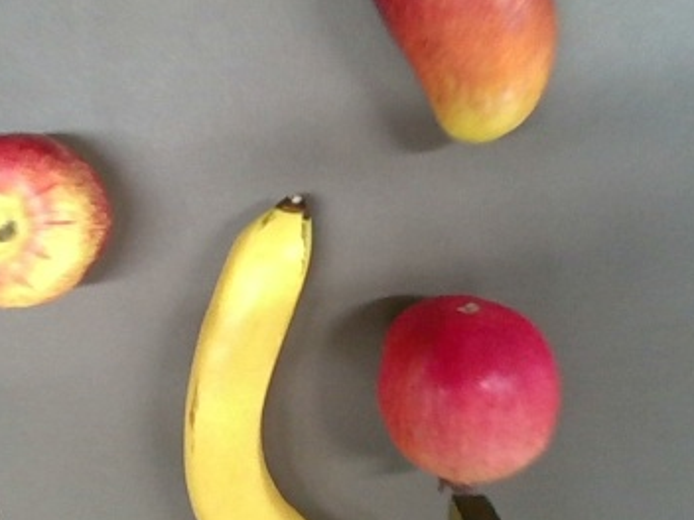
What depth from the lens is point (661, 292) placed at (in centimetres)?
38.3

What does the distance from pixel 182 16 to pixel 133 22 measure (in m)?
0.022

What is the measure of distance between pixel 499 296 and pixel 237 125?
14.8 centimetres

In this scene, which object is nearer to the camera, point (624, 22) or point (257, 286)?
point (257, 286)

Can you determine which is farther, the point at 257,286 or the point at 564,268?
the point at 564,268

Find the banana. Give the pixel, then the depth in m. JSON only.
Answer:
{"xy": [247, 394], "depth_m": 0.332}

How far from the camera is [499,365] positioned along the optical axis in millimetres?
312

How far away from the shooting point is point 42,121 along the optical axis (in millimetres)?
335

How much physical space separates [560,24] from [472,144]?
0.066m

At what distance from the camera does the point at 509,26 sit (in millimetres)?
299

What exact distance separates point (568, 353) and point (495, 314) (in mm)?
78

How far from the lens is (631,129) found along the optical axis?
1.199ft

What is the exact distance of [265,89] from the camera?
1.127 ft

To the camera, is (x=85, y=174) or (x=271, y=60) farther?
(x=271, y=60)

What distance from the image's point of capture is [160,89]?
0.338m

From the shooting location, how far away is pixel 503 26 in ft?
0.979

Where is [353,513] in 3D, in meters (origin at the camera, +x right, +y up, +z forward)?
(0.003, -0.127, 0.388)

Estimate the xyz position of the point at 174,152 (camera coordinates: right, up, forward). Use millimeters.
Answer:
(-79, 49, 344)
